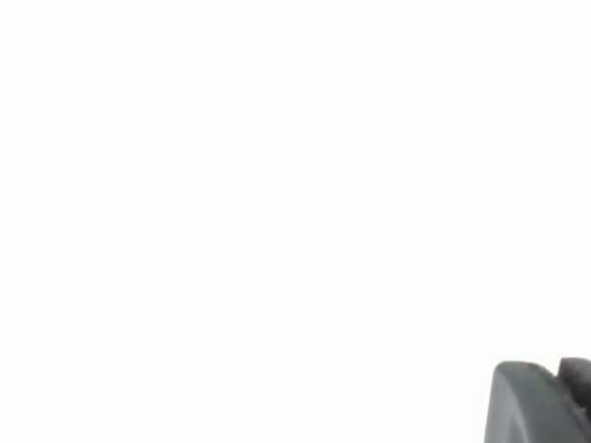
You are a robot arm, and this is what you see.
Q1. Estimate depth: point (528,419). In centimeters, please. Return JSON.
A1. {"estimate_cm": 9.4}

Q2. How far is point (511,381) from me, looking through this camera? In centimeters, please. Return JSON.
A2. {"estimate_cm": 10.6}

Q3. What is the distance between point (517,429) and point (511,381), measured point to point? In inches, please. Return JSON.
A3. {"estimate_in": 0.5}

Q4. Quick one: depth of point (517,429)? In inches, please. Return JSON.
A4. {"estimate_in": 3.7}

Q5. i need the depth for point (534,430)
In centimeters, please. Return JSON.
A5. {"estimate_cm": 9.1}

